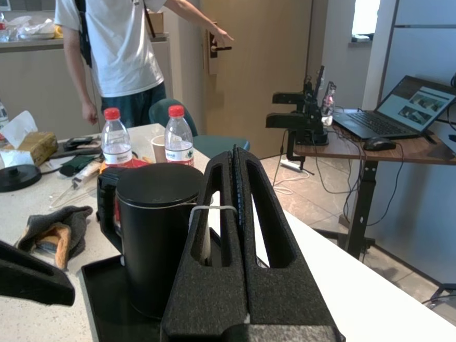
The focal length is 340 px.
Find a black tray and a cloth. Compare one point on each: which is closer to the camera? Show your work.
Black tray: at (101, 292), depth ≈ 52.0 cm
Cloth: at (54, 234), depth ≈ 63.2 cm
Depths: 52.0 < 63.2
Closer: black tray
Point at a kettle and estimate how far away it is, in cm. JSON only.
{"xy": [155, 234], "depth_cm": 41.3}
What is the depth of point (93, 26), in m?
1.520
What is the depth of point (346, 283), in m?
0.509
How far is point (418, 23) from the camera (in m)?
1.355
